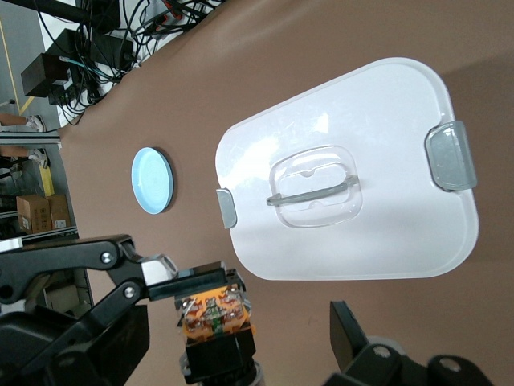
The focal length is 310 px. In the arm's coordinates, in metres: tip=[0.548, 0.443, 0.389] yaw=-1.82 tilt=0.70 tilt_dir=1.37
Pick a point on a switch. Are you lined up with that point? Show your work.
Switch: pixel (215, 310)
Going straight down, the gripper lands at: (238, 307)
Error right in the picture ~ -0.008 m
Error up in the picture ~ -0.001 m
Picture right, in the arm's axes = (cos(yaw), sin(yaw)) = (cos(-1.82), sin(-1.82)) = (-0.247, -0.969)
Picture up, in the arm's axes = (-sin(yaw), cos(yaw)) = (0.969, -0.247)
Move = error right * picture right + error up * picture up = -0.008 * (-0.247, -0.969) + (-0.001) * (0.969, -0.247) = (0.001, 0.008) m
New position = tip + move = (0.548, 0.443) + (0.001, 0.008) = (0.549, 0.451) m
Distance to move = sqrt(0.001**2 + 0.008**2) = 0.008 m
Lined up (within 0.02 m)? 0.008 < 0.02, so yes
